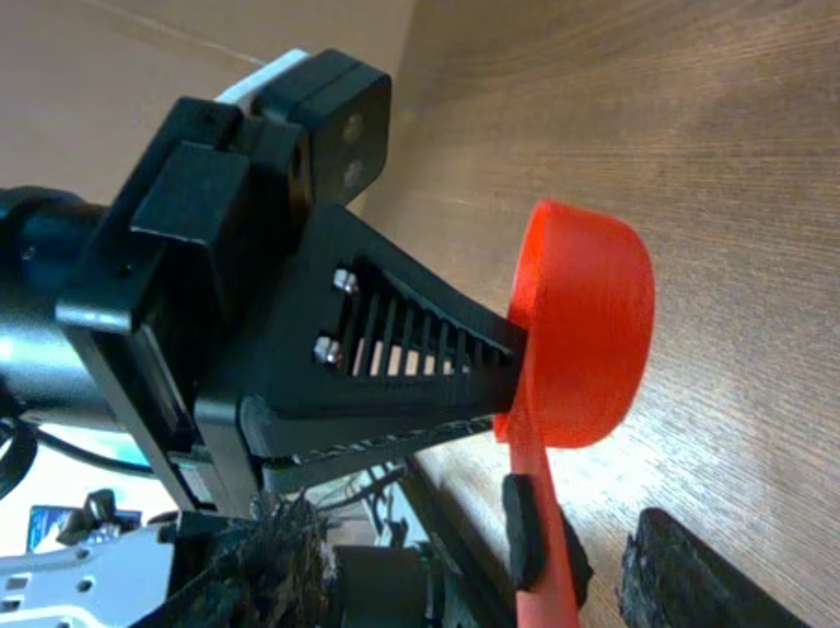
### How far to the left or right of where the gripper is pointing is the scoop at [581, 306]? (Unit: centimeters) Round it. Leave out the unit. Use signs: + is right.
+2

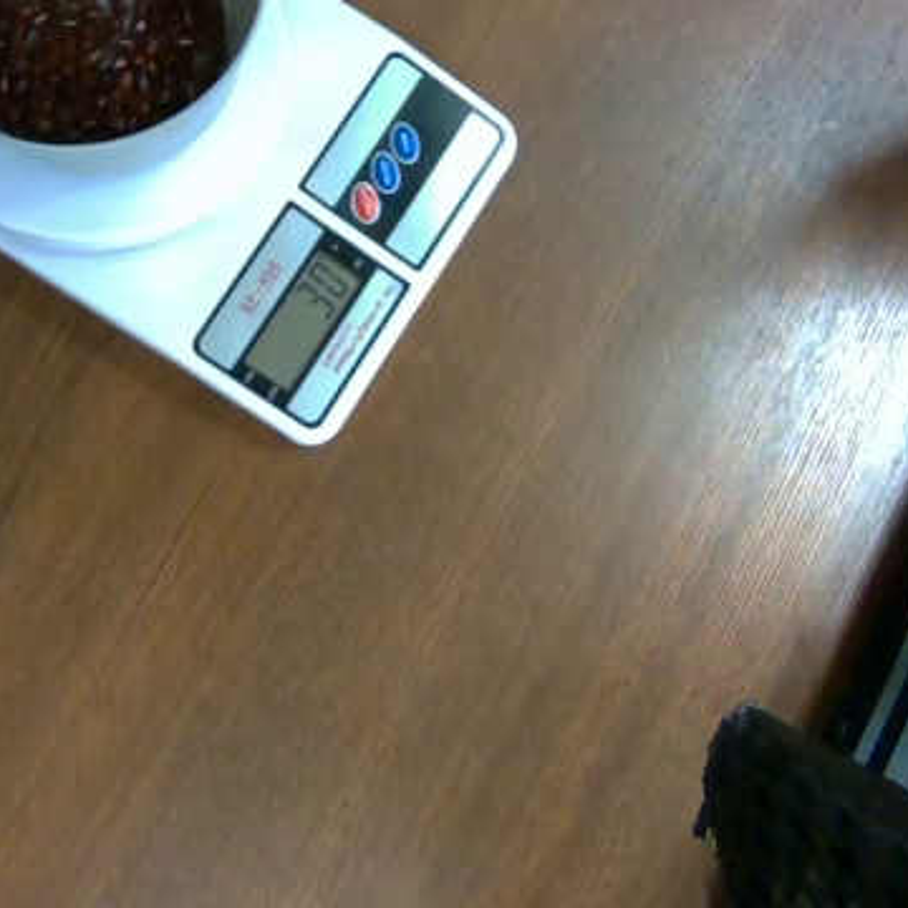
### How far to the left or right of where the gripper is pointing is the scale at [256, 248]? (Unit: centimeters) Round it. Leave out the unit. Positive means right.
-3

